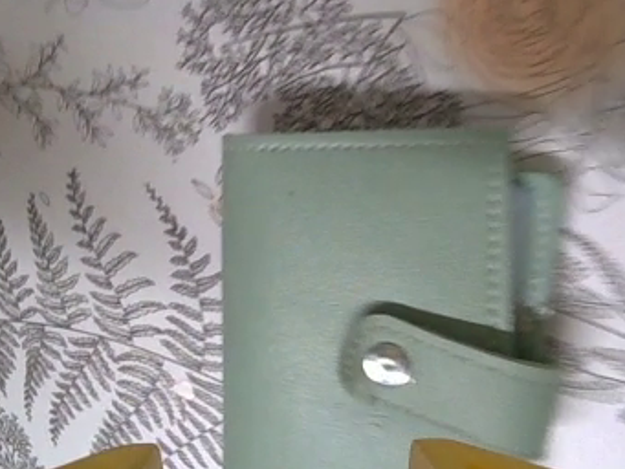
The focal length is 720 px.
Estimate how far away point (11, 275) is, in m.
0.24
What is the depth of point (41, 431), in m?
0.24
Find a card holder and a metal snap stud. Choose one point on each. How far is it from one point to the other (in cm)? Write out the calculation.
Card holder: pixel (389, 255), depth ≈ 16.1 cm
Metal snap stud: pixel (385, 361), depth ≈ 16.1 cm
Gap in the image plane ≈ 2.4 cm
Depth gap = 16.1 - 16.1 = 0.0 cm
Distance = √(gap in the image plane² + depth gap²) = √(2.4² + 0.0²) = 2.4 cm
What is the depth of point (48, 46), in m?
0.22
